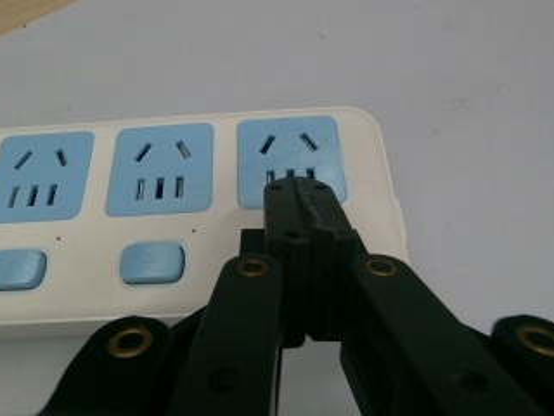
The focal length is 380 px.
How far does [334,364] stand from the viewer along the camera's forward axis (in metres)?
0.122

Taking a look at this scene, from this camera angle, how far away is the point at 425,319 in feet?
0.202

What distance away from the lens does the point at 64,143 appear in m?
0.128

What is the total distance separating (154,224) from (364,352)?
7.2 cm

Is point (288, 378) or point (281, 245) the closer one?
point (281, 245)

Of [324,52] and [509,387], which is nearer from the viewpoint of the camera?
[509,387]

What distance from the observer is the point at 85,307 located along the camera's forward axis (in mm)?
104

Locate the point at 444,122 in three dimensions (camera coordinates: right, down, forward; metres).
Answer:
(0.072, -0.037, 0.162)

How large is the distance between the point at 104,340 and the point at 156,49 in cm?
17.0

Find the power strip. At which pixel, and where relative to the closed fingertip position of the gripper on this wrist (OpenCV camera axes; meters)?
(144, 215), offset (-0.048, -0.005, 0.002)

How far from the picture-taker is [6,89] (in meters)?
0.182

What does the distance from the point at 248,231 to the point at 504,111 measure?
136 mm

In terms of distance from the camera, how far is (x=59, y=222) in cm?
11.5

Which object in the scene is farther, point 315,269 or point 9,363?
point 9,363

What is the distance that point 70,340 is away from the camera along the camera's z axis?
127mm

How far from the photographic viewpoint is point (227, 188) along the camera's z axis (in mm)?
118

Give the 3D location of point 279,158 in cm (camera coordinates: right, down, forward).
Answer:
(0.1, -1.6, 12.2)

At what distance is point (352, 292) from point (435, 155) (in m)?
0.103
